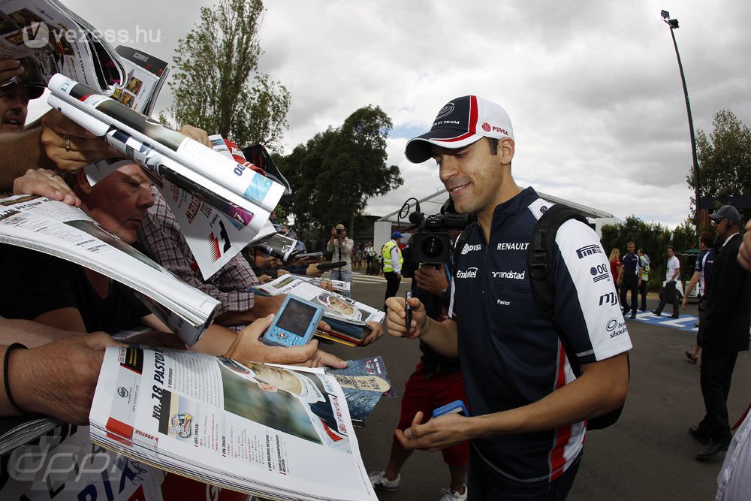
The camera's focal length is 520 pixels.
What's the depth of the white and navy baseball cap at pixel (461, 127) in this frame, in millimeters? 1149 millimeters.
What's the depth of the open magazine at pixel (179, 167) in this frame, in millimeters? 688 millimeters.
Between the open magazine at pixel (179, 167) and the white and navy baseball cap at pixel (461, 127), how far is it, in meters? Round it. 0.66 meters.
